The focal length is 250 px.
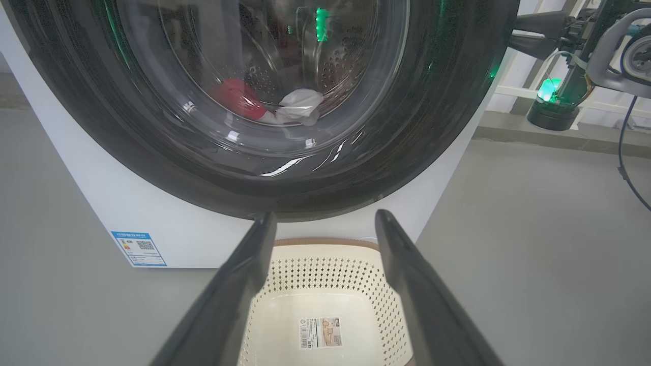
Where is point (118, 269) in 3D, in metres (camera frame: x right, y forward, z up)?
(-0.478, 0.549, -0.168)

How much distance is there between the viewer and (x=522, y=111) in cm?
149.8

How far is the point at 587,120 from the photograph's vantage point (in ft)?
4.784

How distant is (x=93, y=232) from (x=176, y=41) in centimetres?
57.4

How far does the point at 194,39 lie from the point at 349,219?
38.1cm

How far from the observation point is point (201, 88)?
39.2 cm

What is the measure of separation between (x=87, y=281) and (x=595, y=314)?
1.213 meters

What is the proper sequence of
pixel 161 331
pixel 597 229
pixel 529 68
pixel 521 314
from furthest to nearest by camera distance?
pixel 529 68
pixel 597 229
pixel 521 314
pixel 161 331

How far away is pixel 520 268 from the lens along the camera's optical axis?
67.9 cm

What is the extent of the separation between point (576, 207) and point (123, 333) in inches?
58.05

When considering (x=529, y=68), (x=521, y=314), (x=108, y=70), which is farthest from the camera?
(x=529, y=68)

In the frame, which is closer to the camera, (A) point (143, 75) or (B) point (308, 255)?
(A) point (143, 75)

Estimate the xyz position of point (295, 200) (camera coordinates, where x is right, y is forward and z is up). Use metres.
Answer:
(-0.048, 0.372, -0.006)

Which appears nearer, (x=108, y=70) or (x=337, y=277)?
(x=108, y=70)

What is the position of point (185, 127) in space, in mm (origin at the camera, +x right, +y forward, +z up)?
(-190, 325, 93)

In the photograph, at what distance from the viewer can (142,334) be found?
1.494ft

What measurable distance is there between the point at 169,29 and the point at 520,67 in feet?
5.183

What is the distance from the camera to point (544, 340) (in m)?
0.528

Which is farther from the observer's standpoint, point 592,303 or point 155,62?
point 592,303

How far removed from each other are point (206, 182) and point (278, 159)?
10.6cm

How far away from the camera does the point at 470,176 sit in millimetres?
1020

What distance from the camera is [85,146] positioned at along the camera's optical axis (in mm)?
335

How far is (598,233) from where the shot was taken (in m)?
0.834
